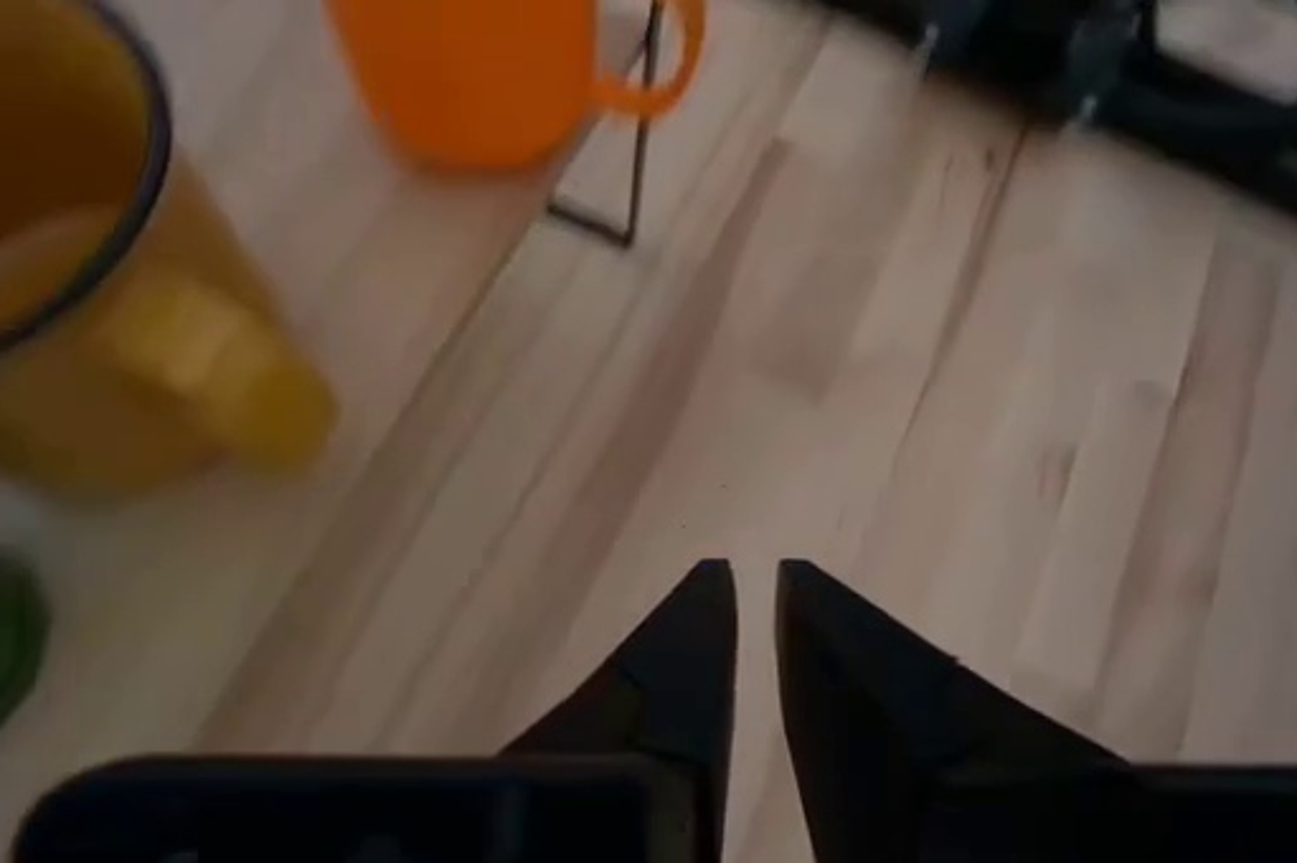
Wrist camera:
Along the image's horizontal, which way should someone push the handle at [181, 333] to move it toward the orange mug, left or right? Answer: right
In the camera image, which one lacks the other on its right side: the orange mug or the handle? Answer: the orange mug
